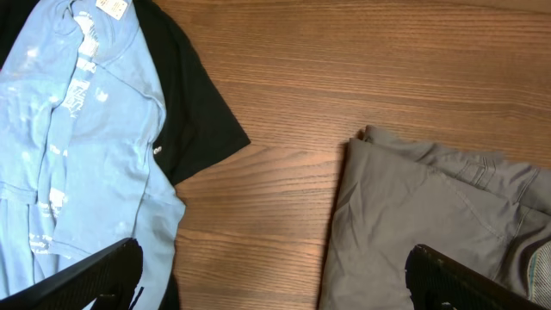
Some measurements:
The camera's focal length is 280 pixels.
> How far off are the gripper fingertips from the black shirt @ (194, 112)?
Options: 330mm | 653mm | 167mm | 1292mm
330mm
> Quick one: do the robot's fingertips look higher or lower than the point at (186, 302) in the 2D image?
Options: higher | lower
higher
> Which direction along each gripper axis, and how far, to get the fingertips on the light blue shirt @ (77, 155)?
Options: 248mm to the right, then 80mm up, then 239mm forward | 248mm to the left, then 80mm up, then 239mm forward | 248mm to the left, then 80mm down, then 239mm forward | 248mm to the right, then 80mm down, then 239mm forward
248mm to the left, then 80mm down, then 239mm forward
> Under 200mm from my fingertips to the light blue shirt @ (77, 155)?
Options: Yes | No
No
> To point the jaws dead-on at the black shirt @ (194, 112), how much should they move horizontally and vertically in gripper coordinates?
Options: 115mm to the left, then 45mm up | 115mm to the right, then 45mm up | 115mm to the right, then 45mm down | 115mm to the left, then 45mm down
115mm to the left, then 45mm down
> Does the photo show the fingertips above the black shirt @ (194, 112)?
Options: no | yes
no
